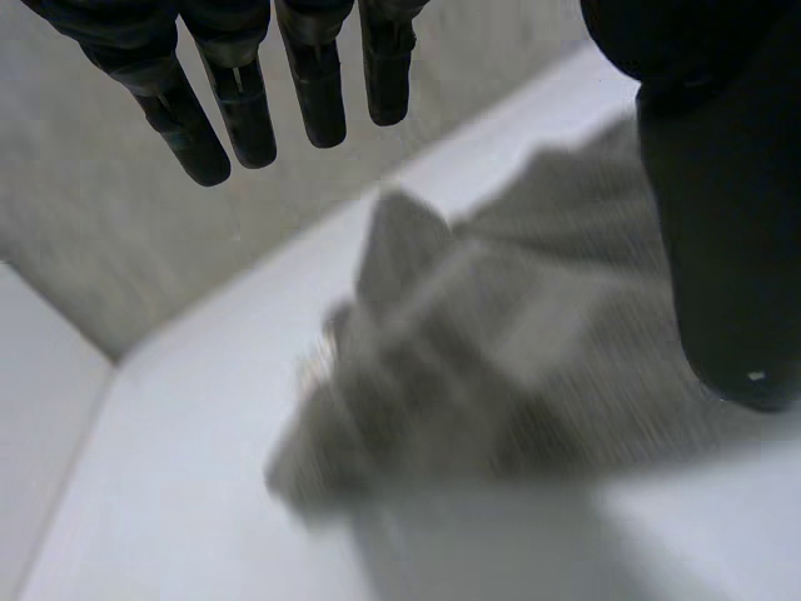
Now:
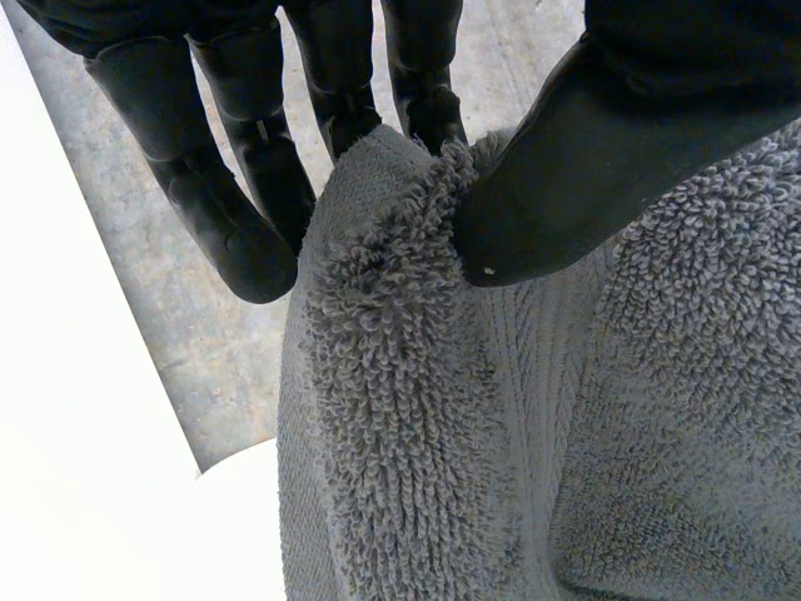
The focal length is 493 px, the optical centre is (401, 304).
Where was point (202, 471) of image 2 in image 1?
[114, 358]
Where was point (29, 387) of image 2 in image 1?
out of view
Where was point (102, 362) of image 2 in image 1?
out of view
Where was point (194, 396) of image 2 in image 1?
[82, 303]
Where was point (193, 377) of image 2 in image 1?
[74, 287]
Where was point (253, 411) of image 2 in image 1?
[144, 302]
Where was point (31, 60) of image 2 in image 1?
out of view
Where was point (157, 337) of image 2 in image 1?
[21, 258]
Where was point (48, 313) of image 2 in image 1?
out of view
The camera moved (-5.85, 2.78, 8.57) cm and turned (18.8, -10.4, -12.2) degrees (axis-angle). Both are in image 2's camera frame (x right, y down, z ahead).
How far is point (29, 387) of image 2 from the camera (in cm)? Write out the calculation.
Same point in image 1: out of view, so can't triangulate
Estimated depth ≈ 44.2 cm
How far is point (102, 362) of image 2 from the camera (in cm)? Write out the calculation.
Same point in image 1: out of view, so can't triangulate
Estimated depth ≈ 52.9 cm
